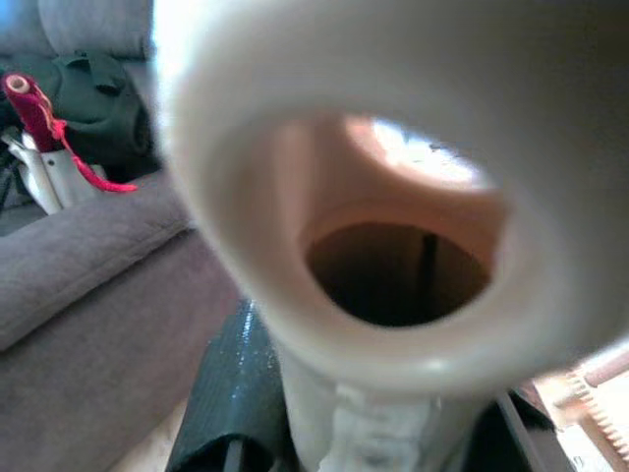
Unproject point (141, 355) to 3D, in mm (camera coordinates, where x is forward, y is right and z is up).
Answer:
(686, -302, -207)

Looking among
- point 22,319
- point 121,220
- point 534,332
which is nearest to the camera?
point 534,332

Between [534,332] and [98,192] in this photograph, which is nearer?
[534,332]

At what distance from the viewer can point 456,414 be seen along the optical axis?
0.05 m

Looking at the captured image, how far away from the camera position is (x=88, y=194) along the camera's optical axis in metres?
0.74

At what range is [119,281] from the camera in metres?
0.61

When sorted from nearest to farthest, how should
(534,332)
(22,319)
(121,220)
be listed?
(534,332) → (22,319) → (121,220)

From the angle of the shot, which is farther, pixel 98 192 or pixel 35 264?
pixel 98 192

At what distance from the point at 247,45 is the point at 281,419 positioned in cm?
5.1

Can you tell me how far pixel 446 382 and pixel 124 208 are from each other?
0.67 m

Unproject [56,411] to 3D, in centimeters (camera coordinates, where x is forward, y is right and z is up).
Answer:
(58.0, -37.9, -25.7)

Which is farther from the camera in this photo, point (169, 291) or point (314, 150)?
point (169, 291)

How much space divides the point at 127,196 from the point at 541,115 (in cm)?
69.2

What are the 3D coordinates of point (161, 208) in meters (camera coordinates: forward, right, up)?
(0.663, -0.257, 0.045)

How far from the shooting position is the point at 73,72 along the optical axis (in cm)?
74.9

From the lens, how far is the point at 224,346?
0.07 m

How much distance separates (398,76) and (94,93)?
0.81 m

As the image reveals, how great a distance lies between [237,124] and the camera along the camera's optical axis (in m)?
0.05

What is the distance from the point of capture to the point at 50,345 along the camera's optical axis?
0.54 m

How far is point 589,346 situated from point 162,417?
0.91 meters

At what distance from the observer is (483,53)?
0.163 feet

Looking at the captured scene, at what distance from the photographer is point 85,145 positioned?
2.150ft

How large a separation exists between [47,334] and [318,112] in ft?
2.03
